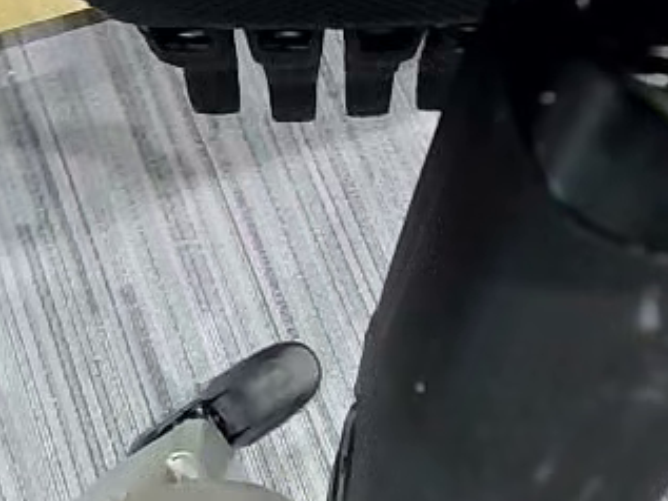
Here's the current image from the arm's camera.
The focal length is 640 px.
The spot at (287, 49) and the spot at (548, 179): which one is nearer to the camera?
=> spot at (548, 179)
I want to know how far the spot at (302, 87) is from the camera. Answer in inches. A rough figure will do. Digits only.
=> 6
Next, the distance between the spot at (66, 377) and the spot at (287, 49). Answer in inches. A rough figure will do. Digits only.
=> 23
